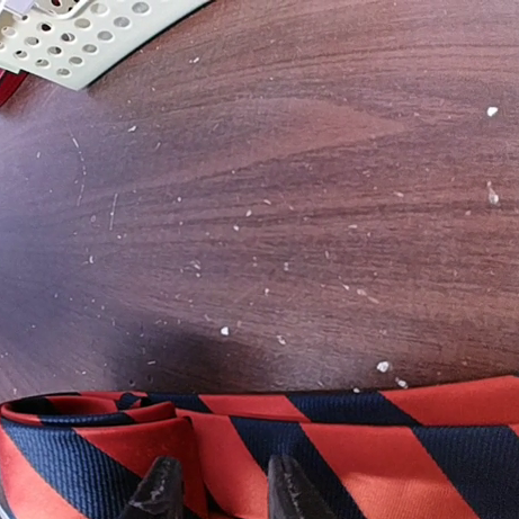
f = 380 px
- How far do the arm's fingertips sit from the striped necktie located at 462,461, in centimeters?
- approximately 6.1 centimeters
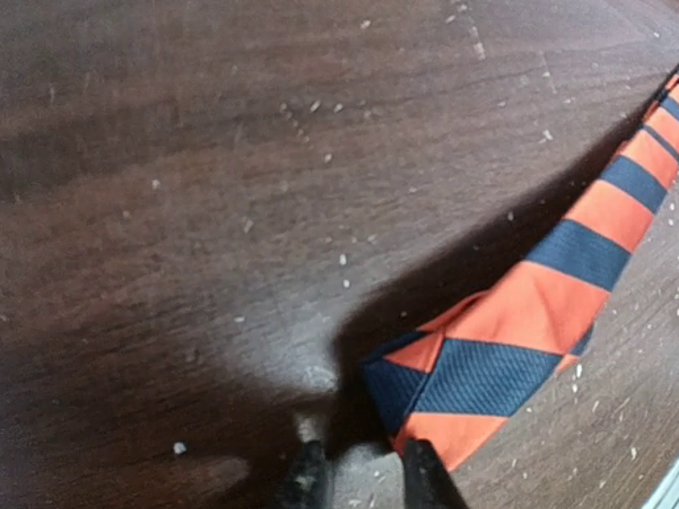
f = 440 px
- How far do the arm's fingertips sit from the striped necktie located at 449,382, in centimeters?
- approximately 2.7 centimeters
